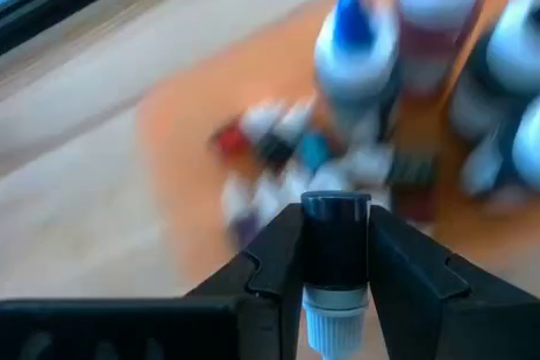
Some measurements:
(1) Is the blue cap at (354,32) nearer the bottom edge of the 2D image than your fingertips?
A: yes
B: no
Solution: B: no
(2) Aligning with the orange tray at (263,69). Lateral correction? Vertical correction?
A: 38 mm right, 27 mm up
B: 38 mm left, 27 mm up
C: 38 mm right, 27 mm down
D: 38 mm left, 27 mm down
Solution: B: 38 mm left, 27 mm up
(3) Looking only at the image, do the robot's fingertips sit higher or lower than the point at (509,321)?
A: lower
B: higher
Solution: B: higher
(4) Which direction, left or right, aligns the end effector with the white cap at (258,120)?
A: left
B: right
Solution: A: left
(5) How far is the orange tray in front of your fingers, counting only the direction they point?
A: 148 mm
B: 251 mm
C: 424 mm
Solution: A: 148 mm
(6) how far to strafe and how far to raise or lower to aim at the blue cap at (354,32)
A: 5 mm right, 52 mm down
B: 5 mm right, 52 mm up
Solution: B: 5 mm right, 52 mm up
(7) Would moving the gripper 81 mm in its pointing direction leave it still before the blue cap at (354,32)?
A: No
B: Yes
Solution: A: No
